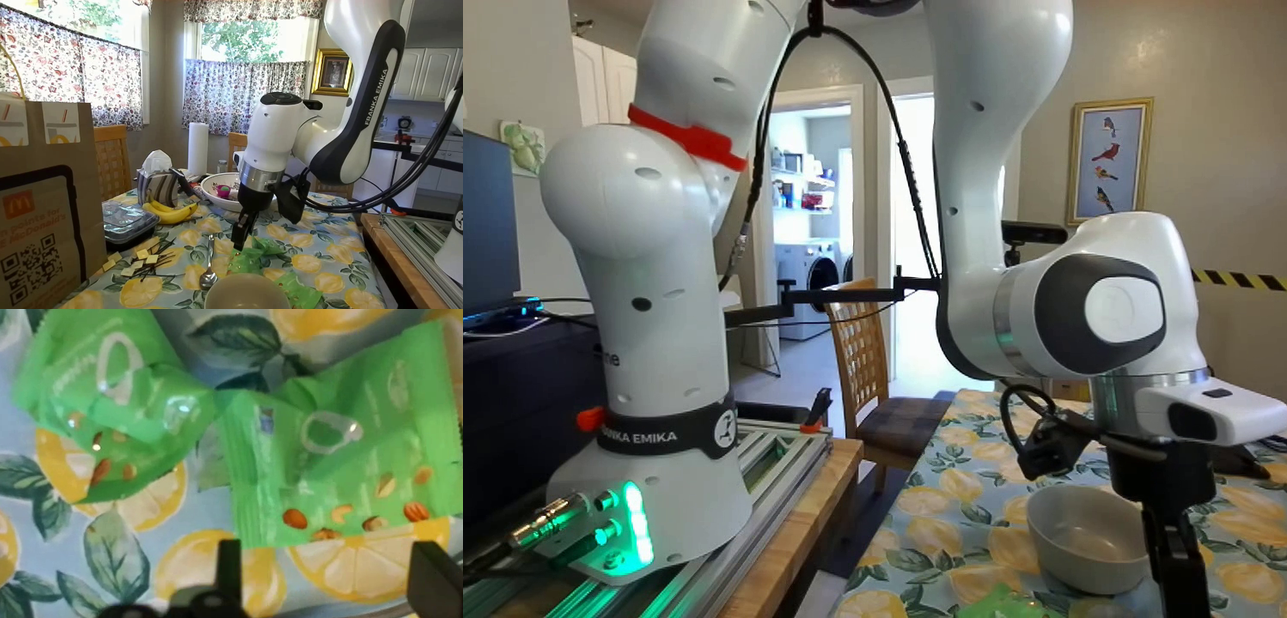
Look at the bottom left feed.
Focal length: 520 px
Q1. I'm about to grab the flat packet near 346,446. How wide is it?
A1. 9.0 cm.

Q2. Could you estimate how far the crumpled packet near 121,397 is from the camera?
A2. 19.1 cm.

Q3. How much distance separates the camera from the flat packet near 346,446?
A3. 19.7 cm.

